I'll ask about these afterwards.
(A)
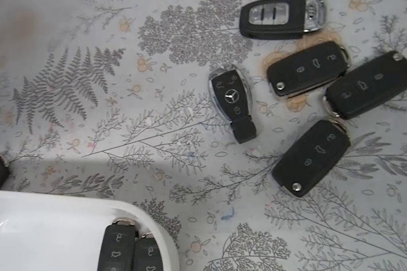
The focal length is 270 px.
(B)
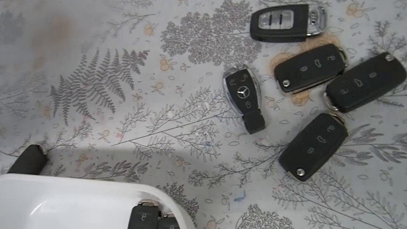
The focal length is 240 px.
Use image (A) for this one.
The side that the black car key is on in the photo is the right.
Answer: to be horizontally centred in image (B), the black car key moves left.
